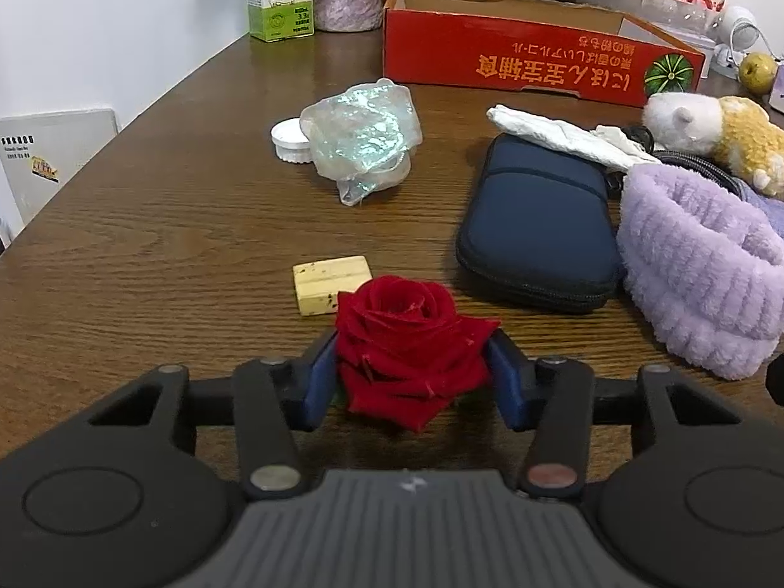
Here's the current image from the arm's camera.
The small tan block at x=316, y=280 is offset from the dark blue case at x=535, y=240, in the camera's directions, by 8.9 cm to the left, 1.6 cm down and 0.5 cm back.
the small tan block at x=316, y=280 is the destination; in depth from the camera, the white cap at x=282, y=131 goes closer
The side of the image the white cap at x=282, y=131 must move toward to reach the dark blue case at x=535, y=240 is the right.
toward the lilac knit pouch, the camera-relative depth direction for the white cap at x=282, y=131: closer
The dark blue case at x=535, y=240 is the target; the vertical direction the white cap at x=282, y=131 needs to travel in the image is down.
